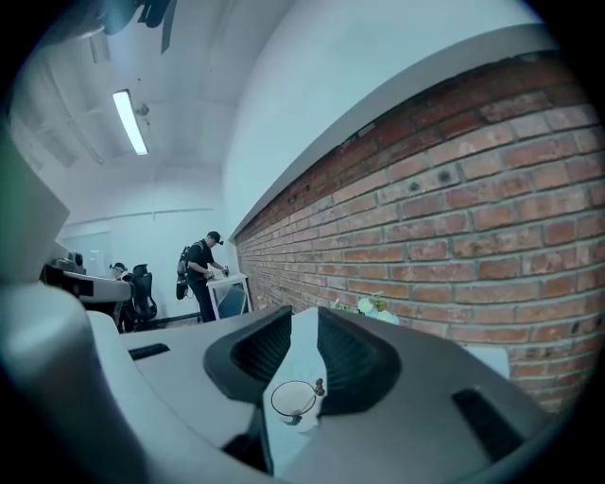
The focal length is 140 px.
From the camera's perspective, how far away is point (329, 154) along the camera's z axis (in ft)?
1.766

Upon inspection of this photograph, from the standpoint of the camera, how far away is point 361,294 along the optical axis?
1.621 ft

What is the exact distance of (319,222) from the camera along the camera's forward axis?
643 millimetres

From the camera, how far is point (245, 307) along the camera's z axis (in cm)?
93.9

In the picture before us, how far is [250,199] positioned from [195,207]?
2.319 metres

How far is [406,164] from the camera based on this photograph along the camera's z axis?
31.7cm

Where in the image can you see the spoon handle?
[319, 386]

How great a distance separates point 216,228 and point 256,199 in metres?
2.264

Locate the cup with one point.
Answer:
(292, 399)

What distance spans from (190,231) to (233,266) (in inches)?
44.09

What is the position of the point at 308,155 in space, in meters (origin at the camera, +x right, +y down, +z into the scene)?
(0.019, -0.325, 0.498)

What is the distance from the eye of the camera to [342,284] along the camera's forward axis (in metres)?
0.567

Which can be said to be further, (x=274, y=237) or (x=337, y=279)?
(x=274, y=237)

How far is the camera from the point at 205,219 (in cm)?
254.2

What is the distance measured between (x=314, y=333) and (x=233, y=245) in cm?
267.5

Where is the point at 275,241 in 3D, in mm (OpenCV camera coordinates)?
(-212, 8, 1063)

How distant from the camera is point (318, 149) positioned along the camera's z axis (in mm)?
467

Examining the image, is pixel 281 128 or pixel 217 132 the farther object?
pixel 217 132

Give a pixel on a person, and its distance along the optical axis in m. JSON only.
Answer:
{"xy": [200, 274], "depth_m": 1.845}
